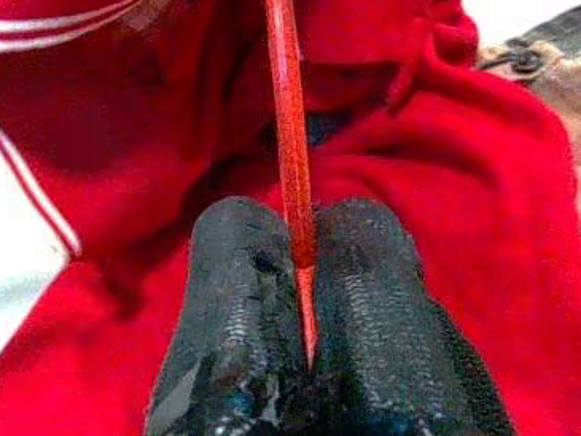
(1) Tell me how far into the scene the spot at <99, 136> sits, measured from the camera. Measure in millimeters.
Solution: Somewhere near 236 mm.
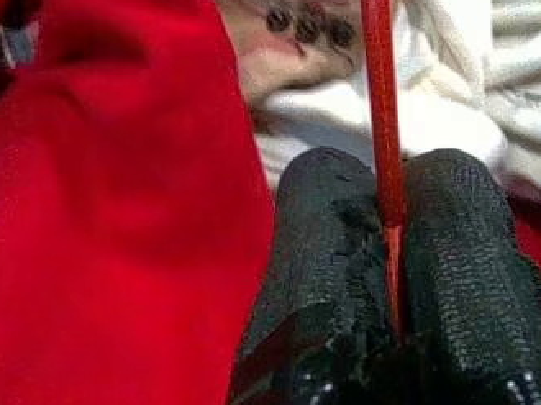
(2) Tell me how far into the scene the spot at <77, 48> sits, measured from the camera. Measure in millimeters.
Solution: Somewhere near 262 mm.
